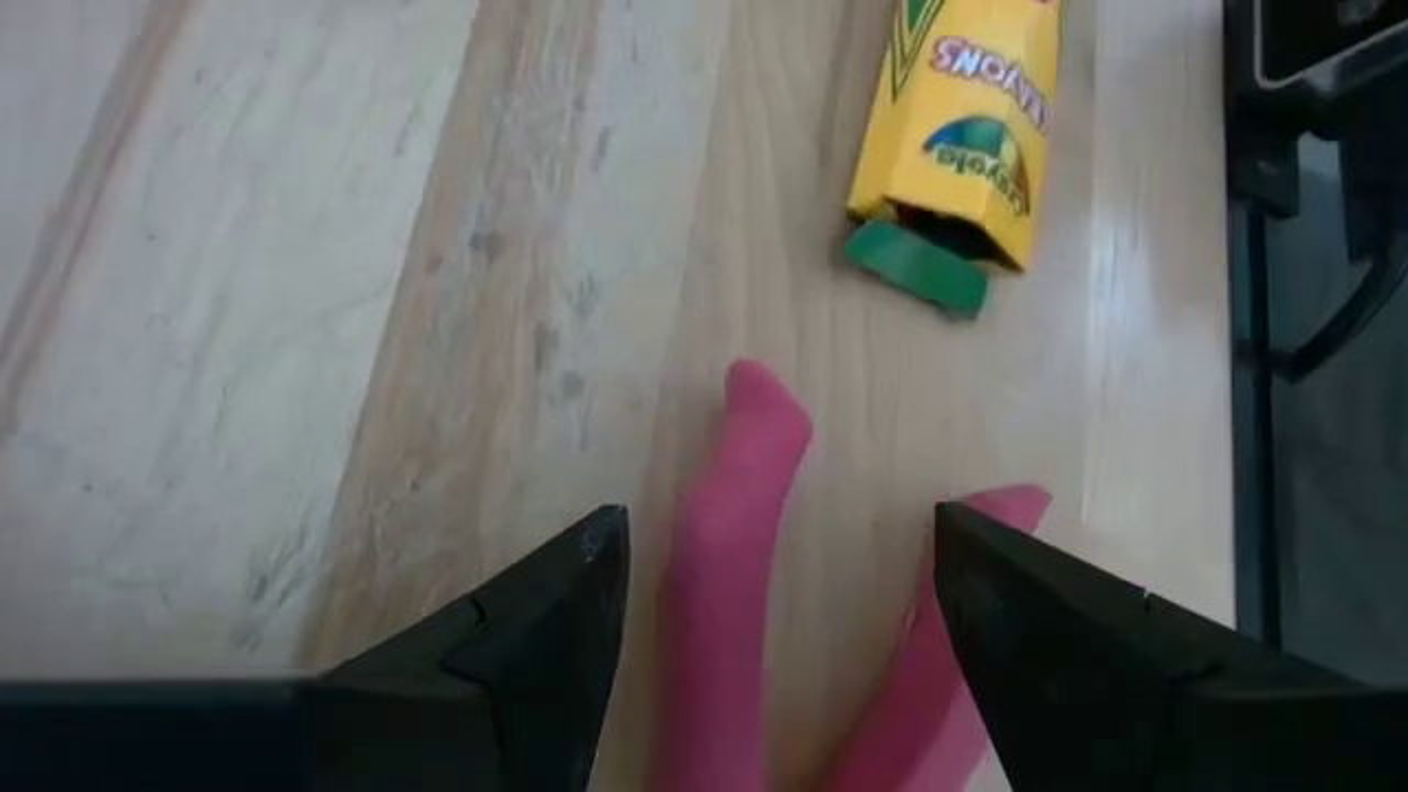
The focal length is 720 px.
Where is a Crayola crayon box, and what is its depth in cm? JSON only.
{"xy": [951, 168], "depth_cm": 13.1}
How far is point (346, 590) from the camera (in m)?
0.104
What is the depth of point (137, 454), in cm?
9.9
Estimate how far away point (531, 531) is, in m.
0.114
